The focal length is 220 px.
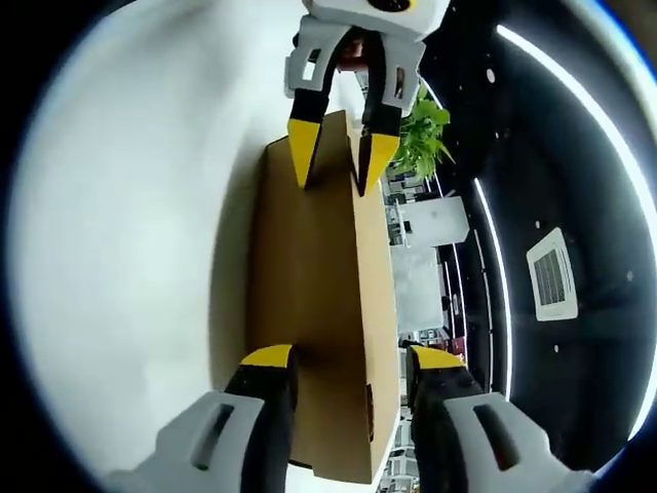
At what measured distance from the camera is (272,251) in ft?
0.493

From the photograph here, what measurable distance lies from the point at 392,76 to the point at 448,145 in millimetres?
5209

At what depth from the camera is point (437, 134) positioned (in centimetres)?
58.1

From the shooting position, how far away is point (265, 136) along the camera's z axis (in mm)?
206

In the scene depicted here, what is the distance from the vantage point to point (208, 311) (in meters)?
0.120

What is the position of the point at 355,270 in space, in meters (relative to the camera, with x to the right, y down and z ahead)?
(0.006, 0.011, 0.120)

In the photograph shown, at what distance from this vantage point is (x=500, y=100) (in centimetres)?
191.0

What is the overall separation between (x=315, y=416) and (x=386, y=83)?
0.727ft

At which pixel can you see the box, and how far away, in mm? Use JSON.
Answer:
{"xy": [318, 267], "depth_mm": 130}

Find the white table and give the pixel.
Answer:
[133, 236]

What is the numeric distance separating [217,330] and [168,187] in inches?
3.96

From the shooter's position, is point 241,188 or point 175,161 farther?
point 241,188

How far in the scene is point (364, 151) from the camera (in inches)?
5.85

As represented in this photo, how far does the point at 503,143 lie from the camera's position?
238.4 centimetres

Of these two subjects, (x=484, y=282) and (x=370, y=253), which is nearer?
(x=370, y=253)

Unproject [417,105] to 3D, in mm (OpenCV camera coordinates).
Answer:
(219, -434, 514)

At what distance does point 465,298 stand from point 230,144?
20.515 feet

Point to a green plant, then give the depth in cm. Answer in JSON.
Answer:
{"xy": [422, 139], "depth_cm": 58.3}

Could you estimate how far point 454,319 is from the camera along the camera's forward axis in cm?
524.9

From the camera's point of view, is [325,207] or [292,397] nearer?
[292,397]
